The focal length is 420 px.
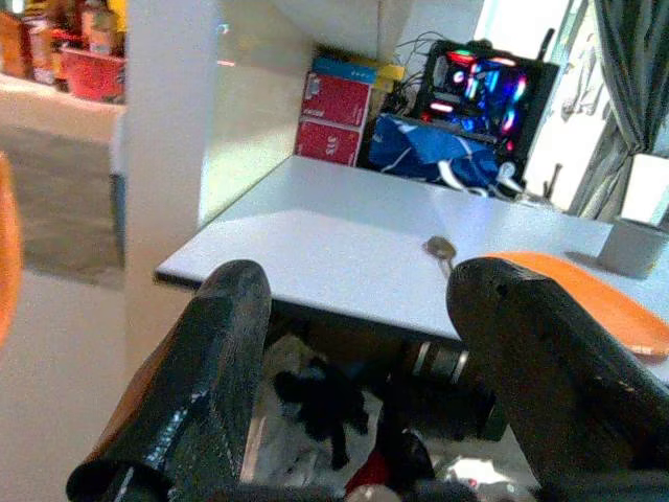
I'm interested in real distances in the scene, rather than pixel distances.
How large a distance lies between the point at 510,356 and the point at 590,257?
0.76 meters

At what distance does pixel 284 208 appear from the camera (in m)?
0.63

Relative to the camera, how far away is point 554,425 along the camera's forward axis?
0.07m

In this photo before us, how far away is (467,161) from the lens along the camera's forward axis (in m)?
1.12

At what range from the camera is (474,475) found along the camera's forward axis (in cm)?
107.0

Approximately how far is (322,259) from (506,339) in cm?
41.0

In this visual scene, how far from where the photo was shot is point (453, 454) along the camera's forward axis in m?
1.12

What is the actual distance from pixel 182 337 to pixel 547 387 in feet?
0.20

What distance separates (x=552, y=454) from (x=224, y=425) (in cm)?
5.4

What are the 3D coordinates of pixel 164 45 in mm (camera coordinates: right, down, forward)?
(-171, -201, 428)

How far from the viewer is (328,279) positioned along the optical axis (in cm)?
44.5

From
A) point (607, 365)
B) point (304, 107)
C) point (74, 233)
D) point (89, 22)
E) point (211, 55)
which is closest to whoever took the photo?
point (607, 365)

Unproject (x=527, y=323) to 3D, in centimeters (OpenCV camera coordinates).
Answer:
(3.4, 1.4, 7.5)

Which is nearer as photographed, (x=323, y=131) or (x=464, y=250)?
(x=464, y=250)

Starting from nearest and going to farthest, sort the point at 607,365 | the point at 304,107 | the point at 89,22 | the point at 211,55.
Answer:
the point at 607,365
the point at 211,55
the point at 89,22
the point at 304,107

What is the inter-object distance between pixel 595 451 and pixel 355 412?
35.24 inches

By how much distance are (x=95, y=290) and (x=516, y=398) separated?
595mm

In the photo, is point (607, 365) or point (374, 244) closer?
point (607, 365)

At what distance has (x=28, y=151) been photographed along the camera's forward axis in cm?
48.6

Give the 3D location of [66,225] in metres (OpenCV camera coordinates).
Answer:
(-0.329, -0.023, 0.520)

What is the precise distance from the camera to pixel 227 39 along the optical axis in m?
0.46

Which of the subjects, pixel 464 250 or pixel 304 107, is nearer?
pixel 464 250

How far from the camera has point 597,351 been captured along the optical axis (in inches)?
2.51
